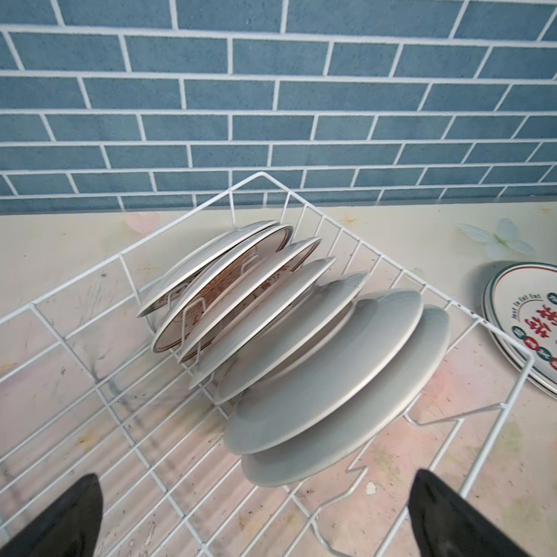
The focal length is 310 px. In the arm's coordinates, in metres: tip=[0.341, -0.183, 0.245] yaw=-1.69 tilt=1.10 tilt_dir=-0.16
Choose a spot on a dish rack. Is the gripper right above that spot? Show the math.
Dish rack: at (61, 385)
Going straight down, the gripper lands at: (225, 530)
Gap right in the image: about -0.186 m
Gap up in the image: about 0.125 m
Image right, in the arm's axes = (cos(yaw), sin(yaw)) = (cos(-1.69), sin(-1.69)) = (-0.119, -0.993)
Image up, in the arm's axes = (-sin(yaw), cos(yaw)) = (0.993, -0.119)
Move = gap right * image right + gap up * image up = -0.186 * (-0.119, -0.993) + 0.125 * (0.993, -0.119) = (0.146, 0.170) m
New position = tip + move = (0.341, -0.183) + (0.146, 0.170) = (0.487, -0.013) m
Distance to move = sqrt(0.146^2 + 0.170^2) = 0.224 m
Lined up (within 0.02 m)? 0.224 >= 0.02, so no
